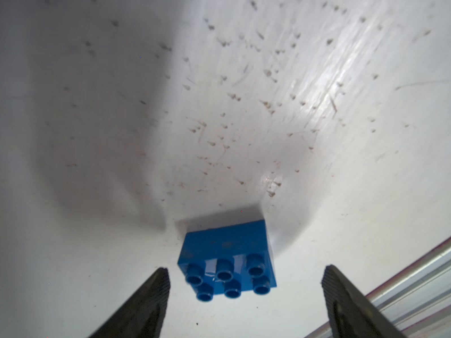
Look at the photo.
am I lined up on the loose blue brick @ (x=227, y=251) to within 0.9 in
Yes
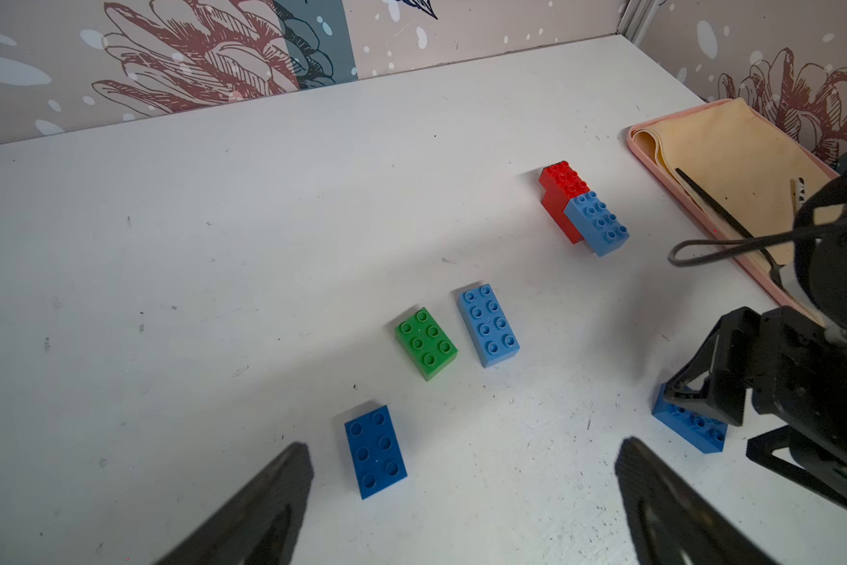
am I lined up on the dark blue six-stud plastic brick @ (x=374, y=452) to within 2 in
No
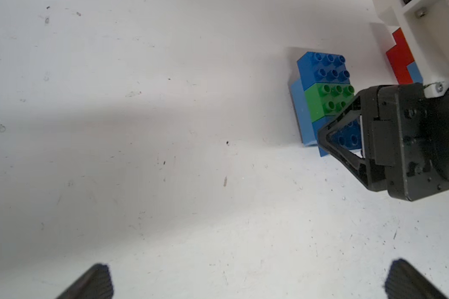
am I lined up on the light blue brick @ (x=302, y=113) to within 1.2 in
No
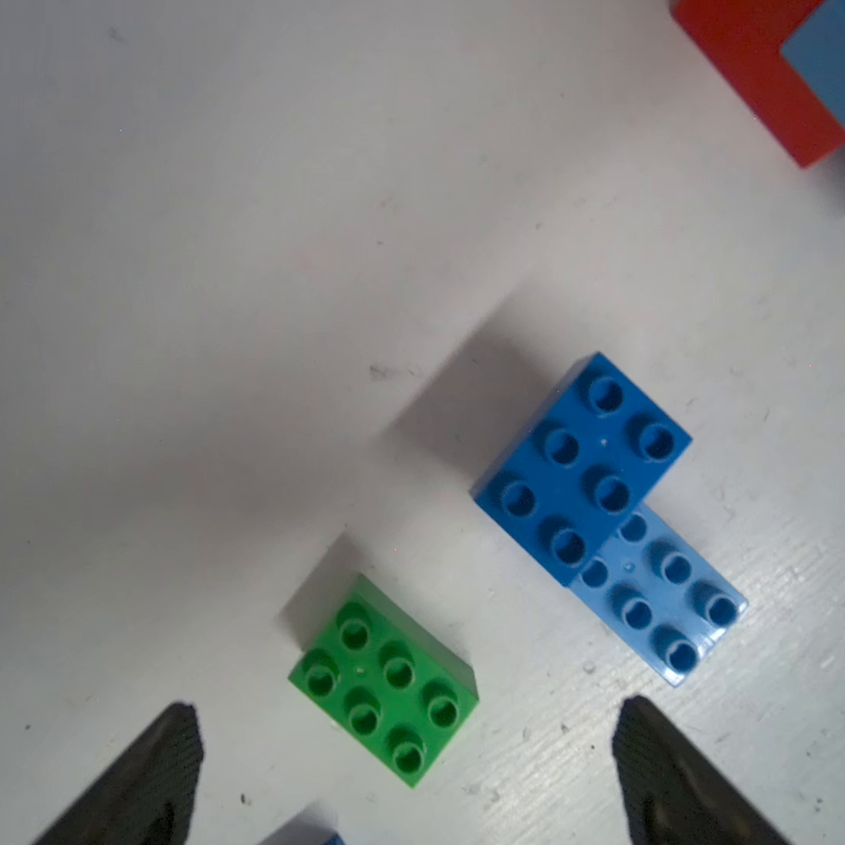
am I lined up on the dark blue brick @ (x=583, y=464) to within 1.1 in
No
